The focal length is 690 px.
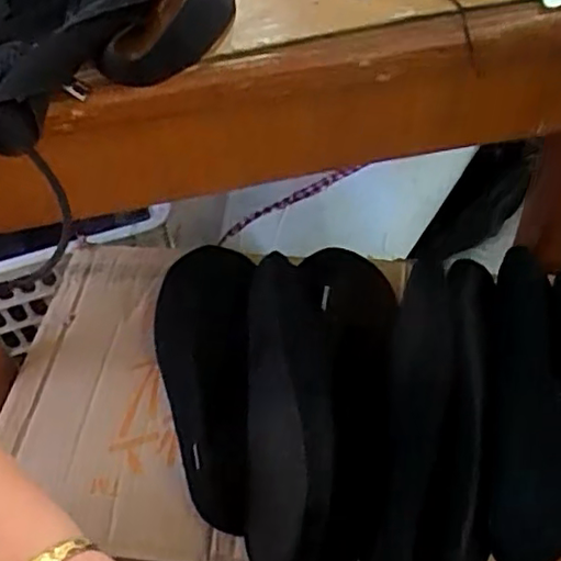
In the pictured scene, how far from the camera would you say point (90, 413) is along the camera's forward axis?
597mm

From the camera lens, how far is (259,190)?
3.333ft

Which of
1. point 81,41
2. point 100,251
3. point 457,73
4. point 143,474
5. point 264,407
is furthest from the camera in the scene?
point 100,251

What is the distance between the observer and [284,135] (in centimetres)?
47.2

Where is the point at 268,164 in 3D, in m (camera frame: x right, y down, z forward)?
(-0.009, -0.082, 0.494)

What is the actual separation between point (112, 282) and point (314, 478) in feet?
1.086

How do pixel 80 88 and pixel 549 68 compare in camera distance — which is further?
pixel 549 68

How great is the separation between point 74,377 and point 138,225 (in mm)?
206

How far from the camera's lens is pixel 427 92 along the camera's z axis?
47.1cm

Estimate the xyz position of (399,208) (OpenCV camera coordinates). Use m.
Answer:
(0.162, -0.098, 0.953)

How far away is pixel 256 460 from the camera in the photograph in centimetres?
47.8

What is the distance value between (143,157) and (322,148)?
125mm

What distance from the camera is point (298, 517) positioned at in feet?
1.456

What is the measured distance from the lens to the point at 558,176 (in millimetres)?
571

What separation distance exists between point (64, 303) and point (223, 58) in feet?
1.166

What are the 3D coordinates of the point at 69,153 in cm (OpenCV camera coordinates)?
(-13.5, -8.1, 45.1)

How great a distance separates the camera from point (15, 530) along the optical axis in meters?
0.303

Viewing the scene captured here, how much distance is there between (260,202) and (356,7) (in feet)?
1.938

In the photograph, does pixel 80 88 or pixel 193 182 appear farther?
pixel 193 182

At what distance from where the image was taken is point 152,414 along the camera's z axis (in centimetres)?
58.3

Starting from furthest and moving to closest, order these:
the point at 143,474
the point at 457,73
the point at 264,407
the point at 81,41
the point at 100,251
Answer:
the point at 100,251, the point at 143,474, the point at 264,407, the point at 457,73, the point at 81,41

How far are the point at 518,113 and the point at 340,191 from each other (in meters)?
0.460

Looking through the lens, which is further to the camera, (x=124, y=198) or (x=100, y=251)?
(x=100, y=251)
